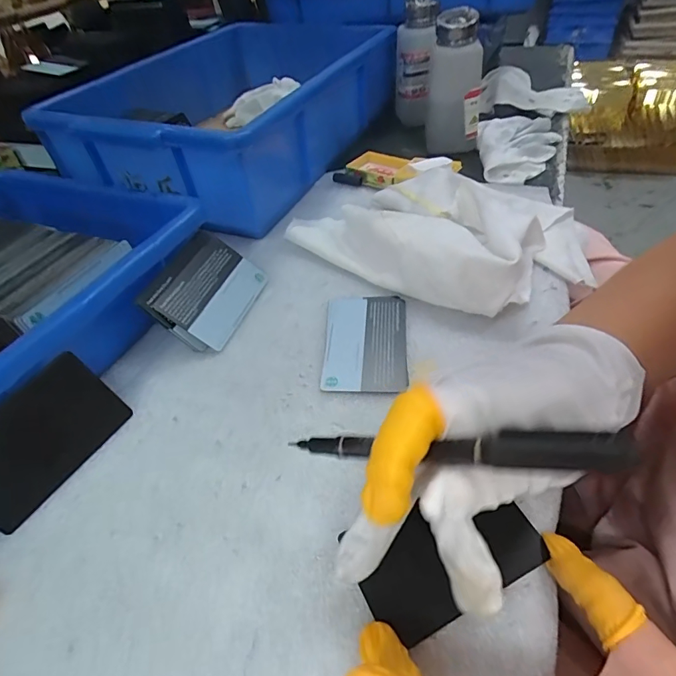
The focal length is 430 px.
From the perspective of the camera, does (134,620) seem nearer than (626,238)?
Yes

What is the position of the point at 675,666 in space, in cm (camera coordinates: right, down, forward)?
(11.9, 11.6, 15.3)

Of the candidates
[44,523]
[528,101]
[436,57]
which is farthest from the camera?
[528,101]

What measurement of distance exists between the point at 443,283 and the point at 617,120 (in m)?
2.212

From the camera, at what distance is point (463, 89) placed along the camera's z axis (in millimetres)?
438

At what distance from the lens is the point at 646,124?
185.9 cm

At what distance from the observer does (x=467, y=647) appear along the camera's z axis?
17.8 centimetres

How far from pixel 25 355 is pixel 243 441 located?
0.126 meters

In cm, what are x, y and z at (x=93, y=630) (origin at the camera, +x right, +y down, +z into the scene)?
(-10.8, 12.9, 19.1)

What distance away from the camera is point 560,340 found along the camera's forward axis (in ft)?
0.718

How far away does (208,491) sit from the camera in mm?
234

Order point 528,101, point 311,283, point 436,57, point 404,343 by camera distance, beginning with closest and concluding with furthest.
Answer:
point 404,343 < point 311,283 < point 436,57 < point 528,101

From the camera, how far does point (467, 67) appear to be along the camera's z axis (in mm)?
424

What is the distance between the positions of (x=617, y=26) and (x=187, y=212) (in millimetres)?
2617

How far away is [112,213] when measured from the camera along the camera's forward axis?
372mm

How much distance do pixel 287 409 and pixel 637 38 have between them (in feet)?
8.675

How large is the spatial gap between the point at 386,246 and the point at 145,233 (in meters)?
0.209

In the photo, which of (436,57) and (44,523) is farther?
(436,57)

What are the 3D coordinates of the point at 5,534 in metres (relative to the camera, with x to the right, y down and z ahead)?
(-0.172, 0.102, 0.225)

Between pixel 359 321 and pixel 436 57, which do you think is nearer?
pixel 359 321

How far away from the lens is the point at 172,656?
0.182 metres

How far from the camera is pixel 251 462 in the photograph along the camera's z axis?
24.4 centimetres

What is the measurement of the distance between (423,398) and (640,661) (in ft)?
0.391
